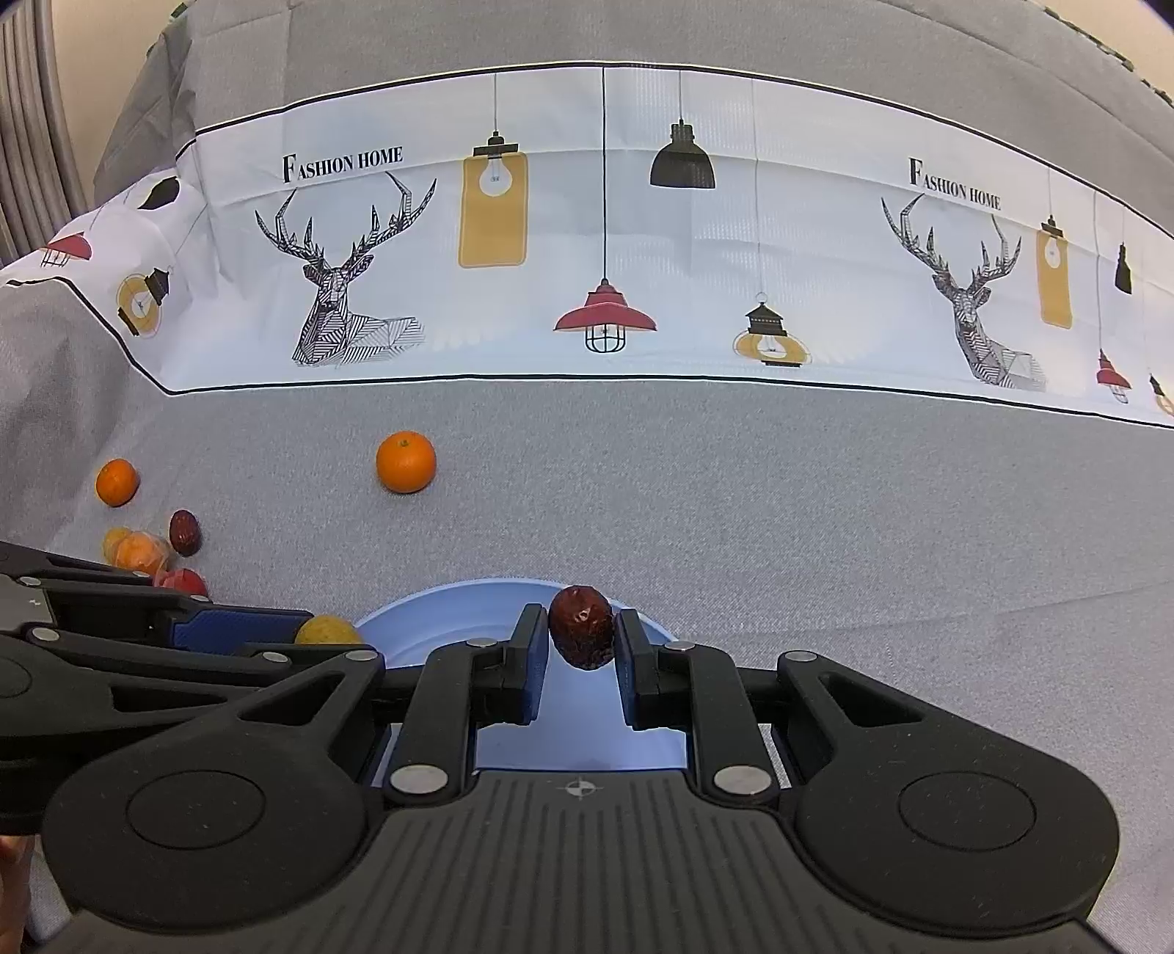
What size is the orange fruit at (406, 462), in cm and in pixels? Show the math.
Actual size: about 3.8 cm
Edge pixels: (406, 431), (406, 493)
Size in pixels = 493 - 431 = 62 px
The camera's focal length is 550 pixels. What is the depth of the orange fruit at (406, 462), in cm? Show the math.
Distance = focal length * actual size / size in pixels = 550 * 3.8 / 62 = 33.7 cm
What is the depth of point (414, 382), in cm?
40.2
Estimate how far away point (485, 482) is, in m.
0.334
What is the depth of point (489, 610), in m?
0.249
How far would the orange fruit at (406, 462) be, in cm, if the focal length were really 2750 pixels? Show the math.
Distance = focal length * actual size / size in pixels = 2750 * 3.8 / 62 = 168.5 cm
